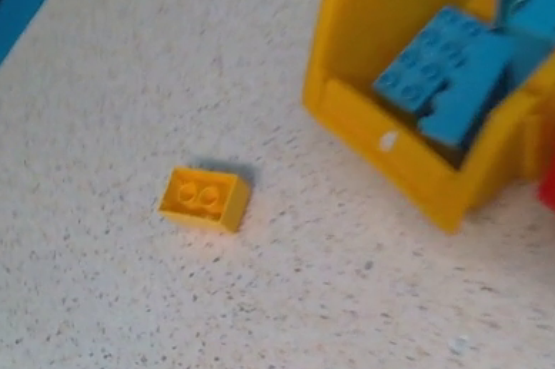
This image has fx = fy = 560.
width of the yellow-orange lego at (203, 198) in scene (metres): 0.04
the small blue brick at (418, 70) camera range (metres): 0.31
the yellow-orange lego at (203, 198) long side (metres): 0.05
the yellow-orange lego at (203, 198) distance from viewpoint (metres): 0.34
